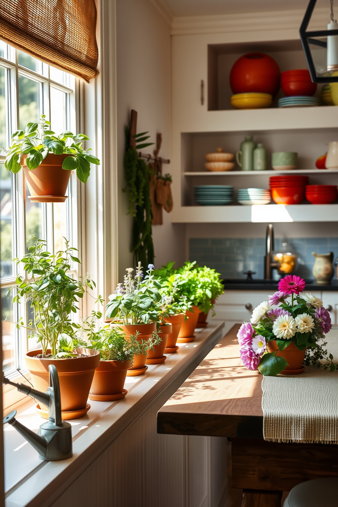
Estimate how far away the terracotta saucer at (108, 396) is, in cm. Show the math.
Opposite edges: (88, 398), (127, 392)
Actual size ≈ 12.7 cm
Size in pixels = √((127 − 88)² + (398 − 392)²) = 39 px
Focal length ≈ 510 px
Distance from the camera = focal length × actual size ÷ size in pixels = 510 × 12.7 ÷ 39 = 166.1 cm
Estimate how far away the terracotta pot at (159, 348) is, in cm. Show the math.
Opposite edges: (163, 324), (155, 364)
Actual size ≈ 16.9 cm
Size in pixels = √((163 − 155)² + (364 − 324)²) = 41 px
Distance from the camera = focal length × actual size ÷ size in pixels = 510 × 16.9 ÷ 41 = 210.2 cm
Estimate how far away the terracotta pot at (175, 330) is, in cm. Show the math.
Opposite edges: (174, 315), (174, 352)
Actual size ≈ 16.6 cm
Size in pixels = 352 − 315 = 37 px
Distance from the camera = focal length × actual size ÷ size in pixels = 510 × 16.6 ÷ 37 = 228.8 cm
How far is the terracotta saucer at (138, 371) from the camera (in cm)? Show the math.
Opposite edges: (126, 373), (147, 369)
Actual size ≈ 8.1 cm
Size in pixels = √((147 − 126)² + (373 − 369)²) = 21 px
Distance from the camera = focal length × actual size ÷ size in pixels = 510 × 8.1 ÷ 21 = 196.7 cm
